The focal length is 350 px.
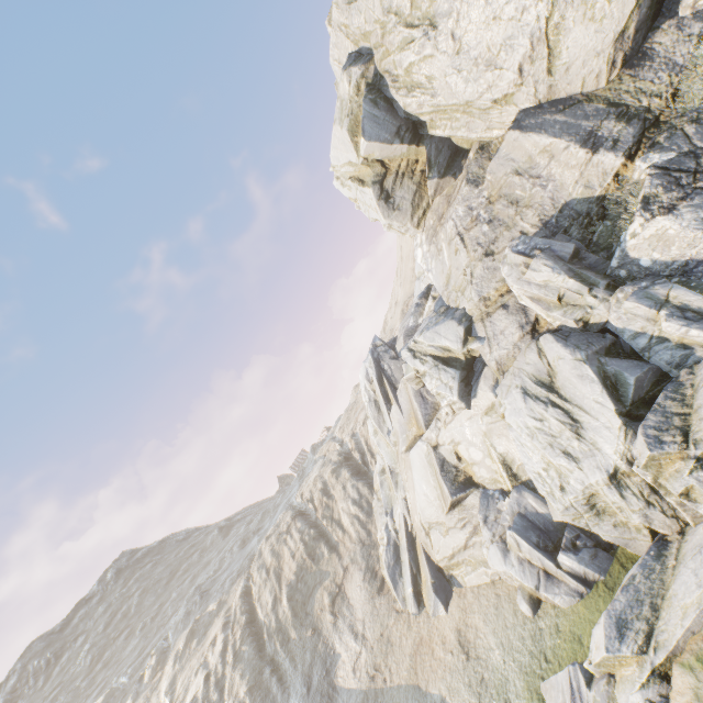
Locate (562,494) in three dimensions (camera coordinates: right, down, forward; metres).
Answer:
(6.58, 4.46, 10.95)

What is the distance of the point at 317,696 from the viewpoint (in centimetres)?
2066

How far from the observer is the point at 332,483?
119ft

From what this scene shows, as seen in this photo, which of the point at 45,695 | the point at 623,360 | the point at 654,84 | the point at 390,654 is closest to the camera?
the point at 623,360

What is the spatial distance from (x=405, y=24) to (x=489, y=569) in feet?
78.5

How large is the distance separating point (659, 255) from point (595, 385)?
4205 mm

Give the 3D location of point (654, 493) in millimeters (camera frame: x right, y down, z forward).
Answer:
(7863, 3696, 9133)

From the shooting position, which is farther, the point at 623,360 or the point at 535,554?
the point at 535,554

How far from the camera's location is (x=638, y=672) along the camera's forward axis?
8055 mm

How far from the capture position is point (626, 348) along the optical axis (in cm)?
1105

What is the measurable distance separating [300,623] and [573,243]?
30.5 m

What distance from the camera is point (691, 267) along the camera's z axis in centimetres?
970

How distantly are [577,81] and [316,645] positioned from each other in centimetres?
3345

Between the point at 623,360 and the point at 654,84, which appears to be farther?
the point at 654,84

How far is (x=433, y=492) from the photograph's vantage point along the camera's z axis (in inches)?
747

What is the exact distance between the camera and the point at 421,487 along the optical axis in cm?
1994

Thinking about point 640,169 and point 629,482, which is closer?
point 629,482

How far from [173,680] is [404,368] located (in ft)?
136

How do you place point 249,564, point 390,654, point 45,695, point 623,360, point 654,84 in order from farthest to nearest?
point 45,695, point 249,564, point 390,654, point 654,84, point 623,360

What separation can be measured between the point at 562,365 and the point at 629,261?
3.70 metres

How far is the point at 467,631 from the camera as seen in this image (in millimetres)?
15016

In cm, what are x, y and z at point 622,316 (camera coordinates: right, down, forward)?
(818, -105, 1062)

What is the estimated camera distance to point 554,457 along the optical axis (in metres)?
11.3
